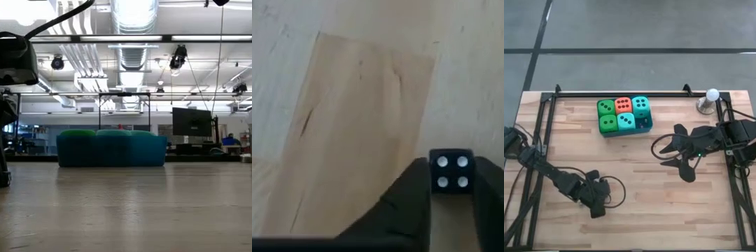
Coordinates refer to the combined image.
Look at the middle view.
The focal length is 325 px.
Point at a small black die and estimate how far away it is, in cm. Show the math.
Location: (451, 171)
Opposite edges: (452, 149), (452, 194)
Size in pixels = 194 - 149 = 45 px
Real size ≈ 1.4 cm
Distance from the camera = focal length * real size / size in pixels = 325 * 1.4 / 45 = 10.1 cm
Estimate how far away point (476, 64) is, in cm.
11.3
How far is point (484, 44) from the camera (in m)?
0.114
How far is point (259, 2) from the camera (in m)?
0.112
